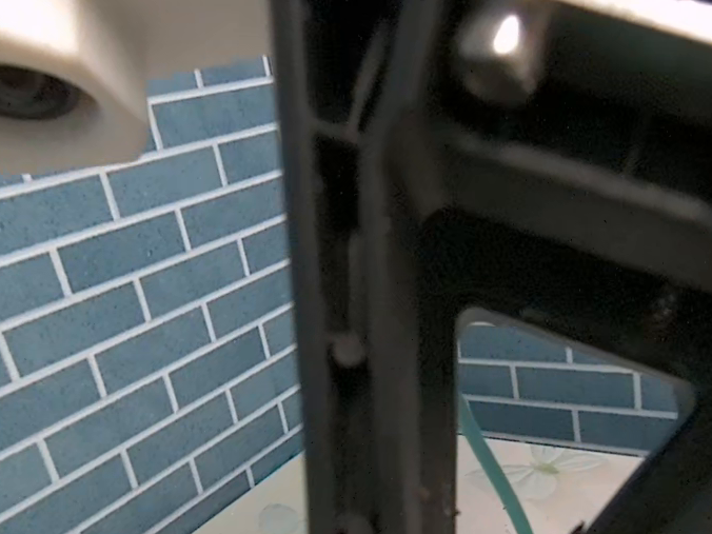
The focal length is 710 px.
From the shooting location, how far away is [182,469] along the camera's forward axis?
65.0 centimetres

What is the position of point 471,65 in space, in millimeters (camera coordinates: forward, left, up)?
(57, -9, 13)

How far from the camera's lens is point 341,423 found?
6.1 cm

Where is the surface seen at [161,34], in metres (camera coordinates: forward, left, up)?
(0.114, 0.028, 0.030)

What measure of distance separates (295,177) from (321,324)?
11 mm

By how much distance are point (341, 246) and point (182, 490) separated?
643mm

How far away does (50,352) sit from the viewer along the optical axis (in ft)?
1.84

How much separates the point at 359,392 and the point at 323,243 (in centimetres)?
1.2

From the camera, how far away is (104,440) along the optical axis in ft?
1.94

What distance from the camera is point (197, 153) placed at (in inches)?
26.79

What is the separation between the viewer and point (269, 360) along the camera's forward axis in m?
0.74

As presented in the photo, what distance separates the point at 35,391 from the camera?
21.57 inches

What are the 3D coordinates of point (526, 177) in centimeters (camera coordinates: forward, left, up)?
(6.0, -1.4, 0.6)

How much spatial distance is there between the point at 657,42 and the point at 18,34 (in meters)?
0.08

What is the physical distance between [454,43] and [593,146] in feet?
0.04

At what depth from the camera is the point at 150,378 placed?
2.063ft

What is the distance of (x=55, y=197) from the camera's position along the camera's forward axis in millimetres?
570
